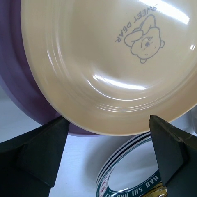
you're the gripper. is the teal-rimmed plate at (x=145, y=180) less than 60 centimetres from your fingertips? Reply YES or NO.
YES
